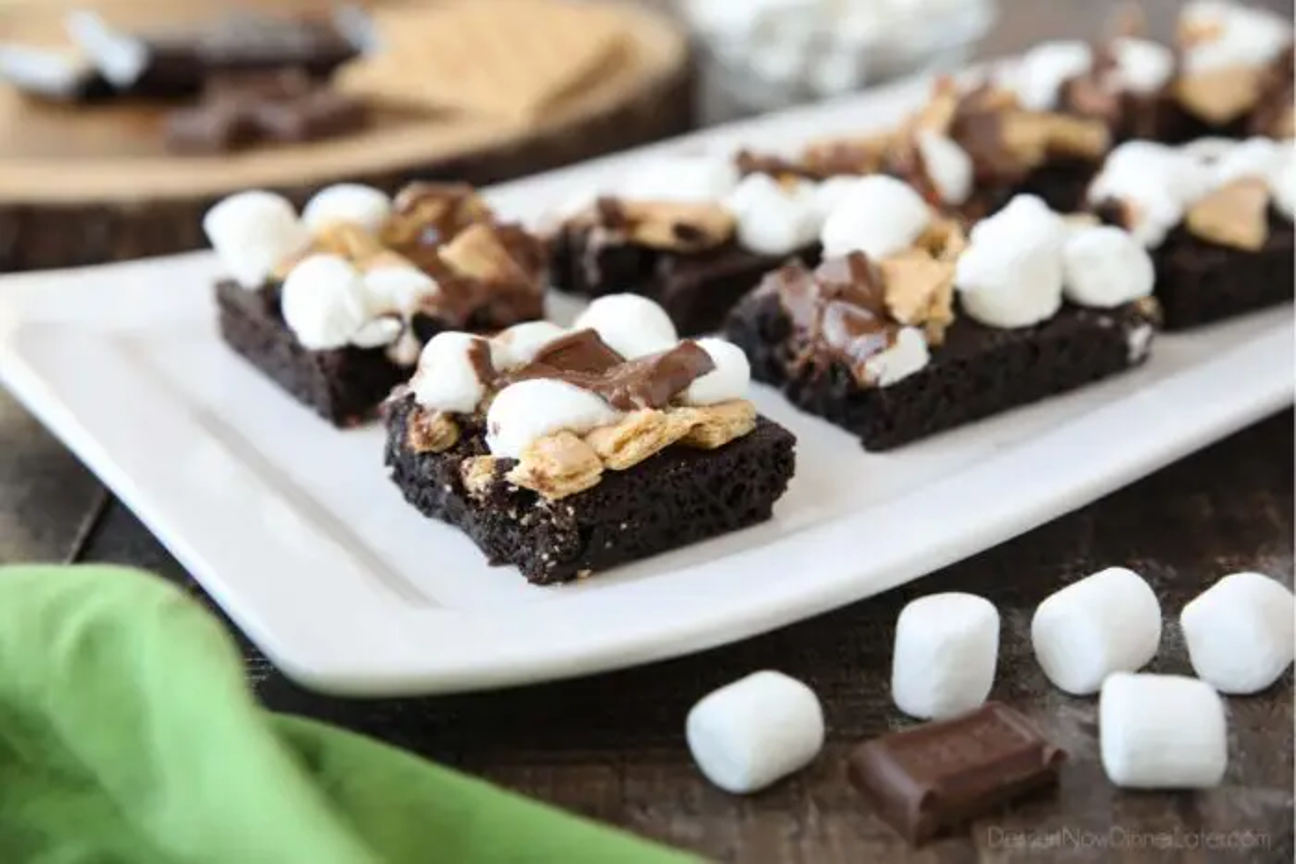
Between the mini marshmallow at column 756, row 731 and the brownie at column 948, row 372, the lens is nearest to the mini marshmallow.
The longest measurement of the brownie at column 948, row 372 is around five centimetres.
